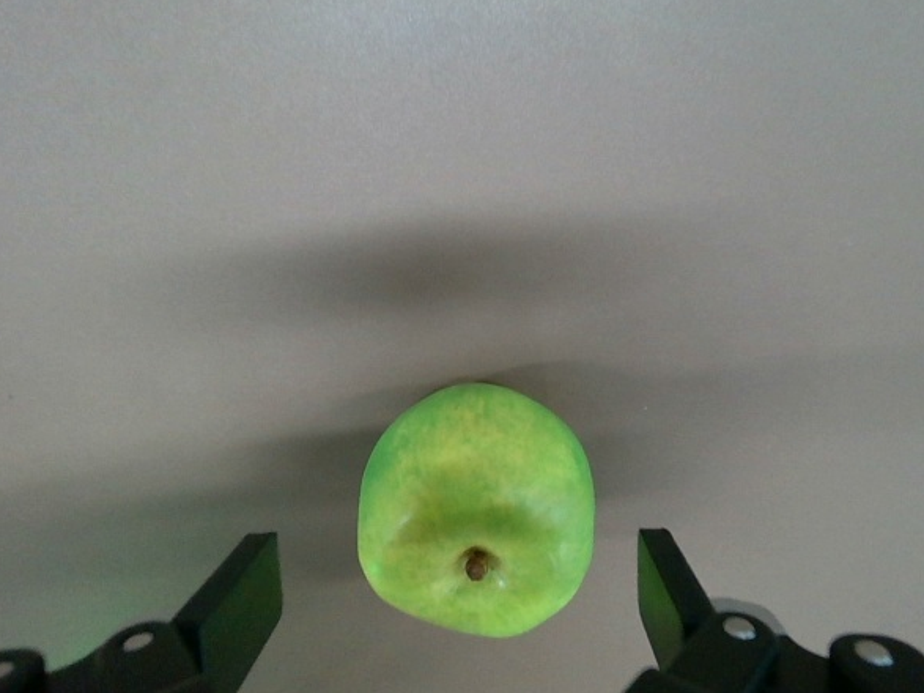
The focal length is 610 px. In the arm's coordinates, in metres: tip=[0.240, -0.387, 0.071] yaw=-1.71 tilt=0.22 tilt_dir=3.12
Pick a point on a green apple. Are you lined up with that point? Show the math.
Green apple: at (476, 495)
Going straight down, the gripper lands at: (460, 514)
Gap right in the picture: about 0.005 m
Gap up in the picture: about 0.006 m
Picture right, in the arm's axes = (cos(yaw), sin(yaw)) = (cos(-1.71), sin(-1.71)) = (-0.139, -0.990)
Picture up, in the arm's axes = (-sin(yaw), cos(yaw)) = (0.990, -0.139)
Move = gap right * picture right + gap up * picture up = 0.005 * (-0.139, -0.990) + 0.006 * (0.990, -0.139) = (0.005, -0.006) m
New position = tip + move = (0.240, -0.387) + (0.005, -0.006) = (0.245, -0.393) m
Length of the move = sqrt(0.005^2 + (-0.006)^2) = 0.008 m
Lined up (within 0.02 m)? 0.008 < 0.02, so yes
